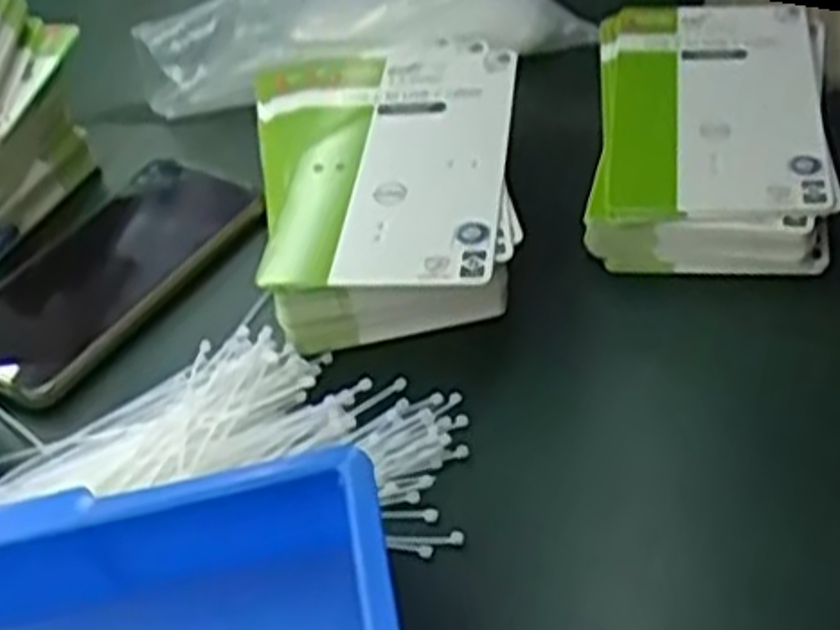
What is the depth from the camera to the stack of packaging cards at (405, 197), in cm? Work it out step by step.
Opposite edges: (391, 56), (391, 340)
True span across the line of sight ≈ 13.5 cm
Span in pixels = 340 - 56 = 284 px
Focal length ≈ 1140 px
Distance = focal length * true span / span in pixels = 1140 * 13.5 / 284 = 54.2 cm
